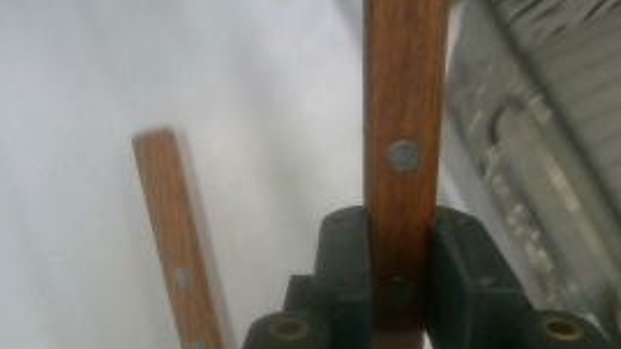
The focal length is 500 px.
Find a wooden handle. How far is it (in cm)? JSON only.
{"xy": [153, 144], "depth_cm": 19.7}
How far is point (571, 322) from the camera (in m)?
0.070
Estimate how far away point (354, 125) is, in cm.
20.6
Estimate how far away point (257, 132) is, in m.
0.207
